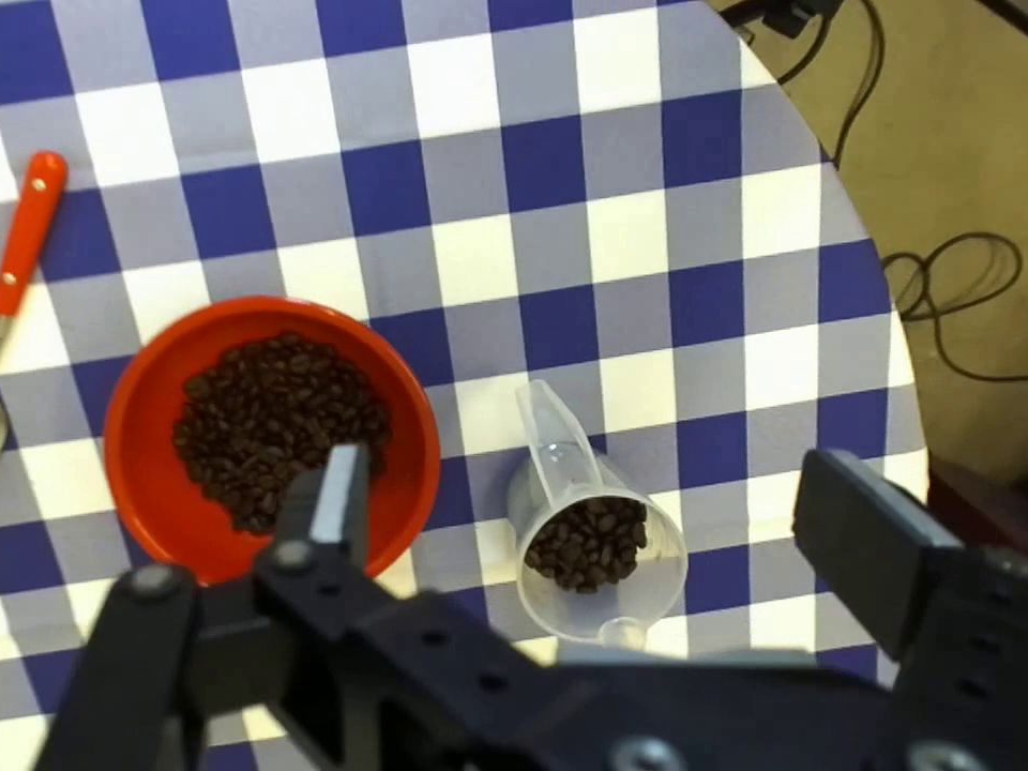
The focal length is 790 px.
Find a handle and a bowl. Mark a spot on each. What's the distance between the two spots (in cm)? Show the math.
Handle: pixel (47, 169), depth ≈ 39.2 cm
Bowl: pixel (176, 520), depth ≈ 42.2 cm
Offset in the image plane ≈ 18.9 cm
Depth offset = 42.2 − 39.2 = 3.0 cm
Total distance = √(offset in the image plane² + depth offset²) = √(18.9² + 3.0²) = 19.1 cm
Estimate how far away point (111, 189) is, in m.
0.405
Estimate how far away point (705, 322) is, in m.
0.439
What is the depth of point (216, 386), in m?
0.426
